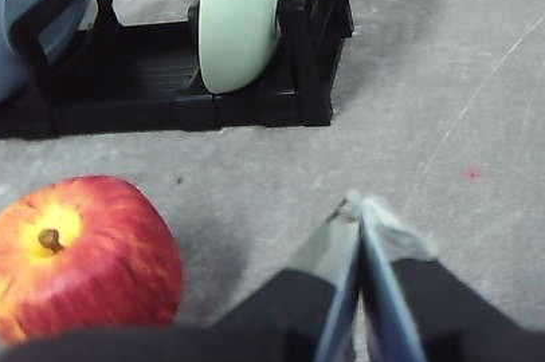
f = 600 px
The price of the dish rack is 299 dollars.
**How far should you strafe to line up with the apple at (75, 259)?**
10.0cm to the left

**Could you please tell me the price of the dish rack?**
299 dollars

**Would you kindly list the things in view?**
Apple, black rack, pale green dish, blue dish, gripper jaws

**how much up/down does the arm need to go, in the gripper's frame, to face the apple at (75, 259) straight on**
5.8cm down

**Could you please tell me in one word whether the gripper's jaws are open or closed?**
Closed

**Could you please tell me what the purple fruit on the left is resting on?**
The fruit on the left is actually red and yellow rather than purple, and it is resting on a grey surface.

